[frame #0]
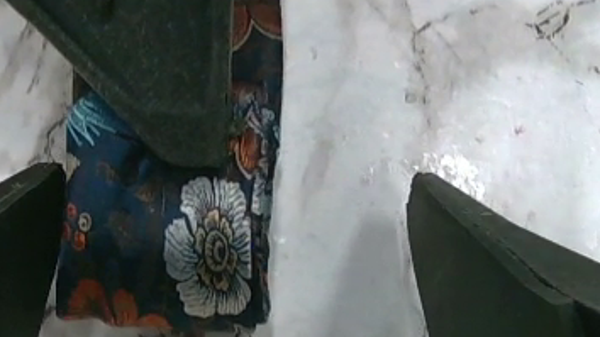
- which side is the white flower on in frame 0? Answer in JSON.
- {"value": "left"}
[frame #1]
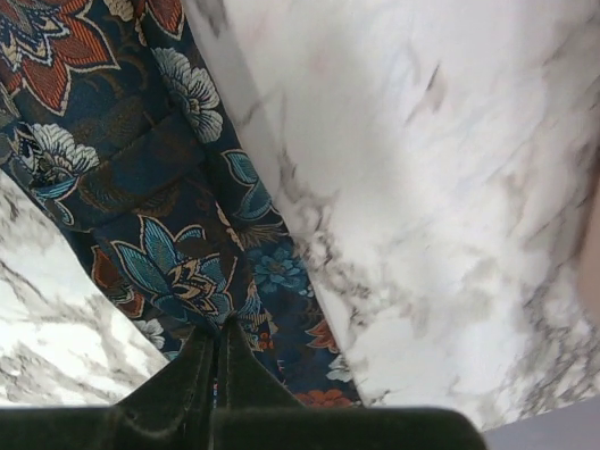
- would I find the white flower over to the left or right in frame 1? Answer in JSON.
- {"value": "left"}
